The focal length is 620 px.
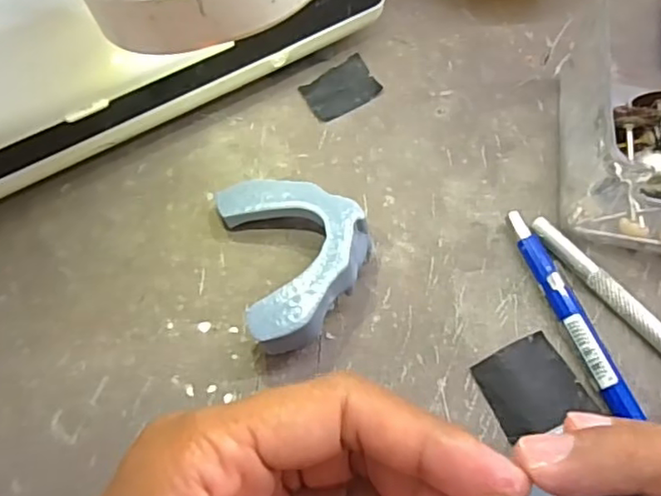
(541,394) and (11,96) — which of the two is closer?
(11,96)

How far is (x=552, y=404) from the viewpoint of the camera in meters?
0.214

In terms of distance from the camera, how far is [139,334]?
0.220m

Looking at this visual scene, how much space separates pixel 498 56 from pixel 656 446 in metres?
0.194

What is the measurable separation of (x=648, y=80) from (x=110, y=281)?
9.56 inches

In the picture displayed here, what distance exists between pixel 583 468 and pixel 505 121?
0.163 m

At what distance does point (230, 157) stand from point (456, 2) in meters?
0.139

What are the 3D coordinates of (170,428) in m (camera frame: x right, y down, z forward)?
(-0.037, 0.041, 0.154)

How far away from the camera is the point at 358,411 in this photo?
0.150 m

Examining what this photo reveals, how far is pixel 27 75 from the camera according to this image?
0.631 feet

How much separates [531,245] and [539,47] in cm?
10.9

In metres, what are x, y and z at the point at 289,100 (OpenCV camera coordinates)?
(-0.017, -0.064, 0.263)

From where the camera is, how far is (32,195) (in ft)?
0.777

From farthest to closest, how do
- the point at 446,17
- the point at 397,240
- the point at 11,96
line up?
1. the point at 446,17
2. the point at 397,240
3. the point at 11,96

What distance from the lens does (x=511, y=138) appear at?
0.853 feet

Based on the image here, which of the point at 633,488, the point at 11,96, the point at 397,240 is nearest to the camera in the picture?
the point at 633,488

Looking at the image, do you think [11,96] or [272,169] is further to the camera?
[272,169]

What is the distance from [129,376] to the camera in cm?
21.4

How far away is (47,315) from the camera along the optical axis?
22.1cm

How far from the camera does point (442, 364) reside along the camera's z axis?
22.0 centimetres

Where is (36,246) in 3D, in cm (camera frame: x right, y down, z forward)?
(-10.6, -0.2, 23.0)

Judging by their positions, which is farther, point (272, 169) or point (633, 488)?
point (272, 169)

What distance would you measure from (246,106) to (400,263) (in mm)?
94
